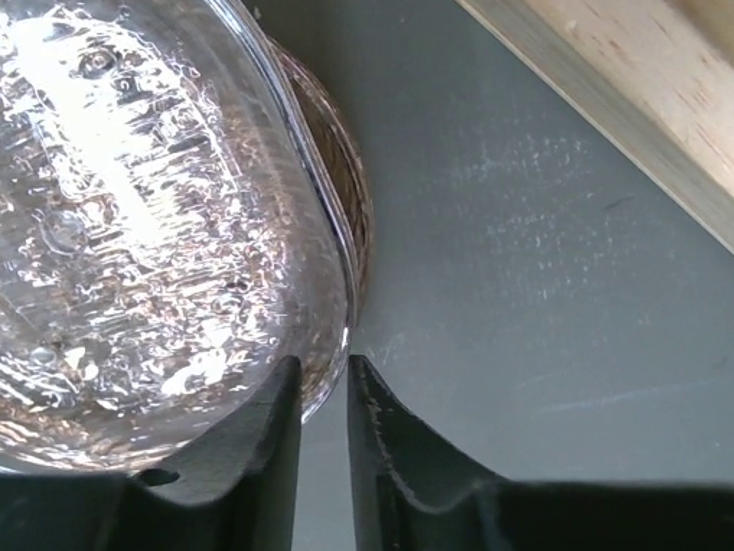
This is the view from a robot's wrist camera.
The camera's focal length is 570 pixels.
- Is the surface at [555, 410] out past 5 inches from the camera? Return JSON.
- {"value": true}
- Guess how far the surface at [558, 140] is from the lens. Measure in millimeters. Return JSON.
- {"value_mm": 166}
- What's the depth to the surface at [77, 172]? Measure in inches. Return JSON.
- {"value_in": 6.3}
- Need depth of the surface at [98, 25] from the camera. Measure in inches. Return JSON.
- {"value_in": 5.8}
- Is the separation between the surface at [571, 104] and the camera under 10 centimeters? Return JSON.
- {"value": false}
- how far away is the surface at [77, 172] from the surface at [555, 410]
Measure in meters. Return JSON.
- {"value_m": 0.170}
